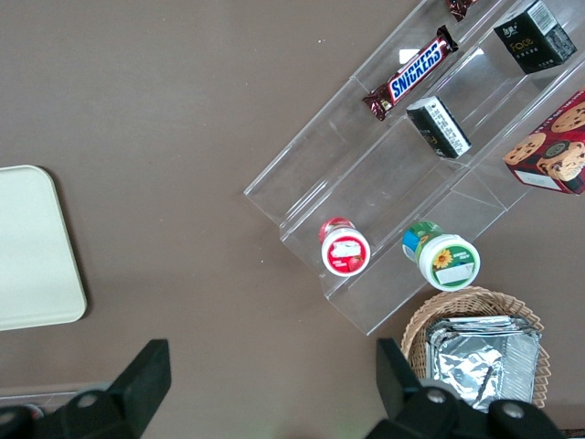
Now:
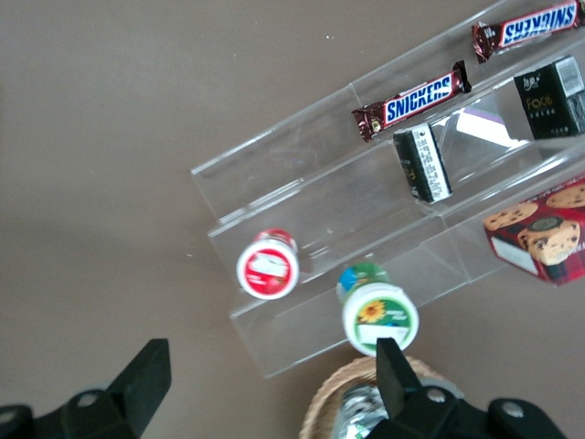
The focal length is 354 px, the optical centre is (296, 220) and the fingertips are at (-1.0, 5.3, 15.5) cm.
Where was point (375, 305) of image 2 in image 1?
[443, 253]
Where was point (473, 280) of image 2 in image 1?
[508, 208]
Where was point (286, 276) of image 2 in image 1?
[361, 253]
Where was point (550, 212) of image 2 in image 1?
[557, 138]
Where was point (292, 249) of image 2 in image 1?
[357, 230]
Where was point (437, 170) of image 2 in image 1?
[454, 130]
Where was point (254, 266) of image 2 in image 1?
[335, 254]
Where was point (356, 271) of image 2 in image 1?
[414, 232]
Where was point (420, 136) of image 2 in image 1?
[433, 108]
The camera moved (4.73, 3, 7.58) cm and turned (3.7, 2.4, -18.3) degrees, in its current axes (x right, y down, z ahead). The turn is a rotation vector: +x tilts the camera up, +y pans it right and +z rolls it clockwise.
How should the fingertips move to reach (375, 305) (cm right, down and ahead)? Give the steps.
Same point in image 1: (443, 253)
Lens distortion: small
Without the rotation = (443, 253) rotated by (-3.7, -2.4, 18.3) degrees = (407, 317)
Shift in x = 407 - 375 = 32 px
Pixels from centre = 407 - 296 = 111 px
Depth = (focal length · move right - pixels from centre · move ahead) / shift = (354 · 4.73 - 111 · 7.58) / 32 = (1674.42 - 841.38) / 32 = 833.04 / 32 = 26.0 cm
Right of the camera = (x - centre x) · depth / focal length = (375 - 296) · 26.0 / 354 = 5.8 cm
Down from the camera = (y - centre y) · depth / focal length = (305 - 220) · 26.0 / 354 = 6.2 cm
Offset = (right, down, depth) - fingertips = (5.8, 6.2, 26.0) - (-1.0, 5.3, 15.5) = (6.8, 0.9, 10.5) cm
Between the fingers? no
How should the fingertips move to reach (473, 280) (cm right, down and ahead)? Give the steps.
Same point in image 1: (508, 208)
Lens distortion: small
Without the rotation = (508, 208) rotated by (-3.7, -2.4, 18.3) degrees = (479, 294)
Shift in y = 294 - 280 = 14 px
Pixels from centre = 294 - 220 = 74 px
Depth = (focal length · move down - pixels from centre · move ahead) / shift = (354 · 3 - 74 · 7.58) / 14 = (1062 - 560.92) / 14 = 501.08 / 14 = 35.8 cm
Right of the camera = (x - centre x) · depth / focal length = (473 - 296) · 35.8 / 354 = 17.9 cm
Down from the camera = (y - centre y) · depth / focal length = (280 - 220) · 35.8 / 354 = 6.1 cm
Offset = (right, down, depth) - fingertips = (17.9, 6.1, 35.8) - (-1.0, 5.3, 15.5) = (18.9, 0.8, 20.3) cm
Between the fingers? no
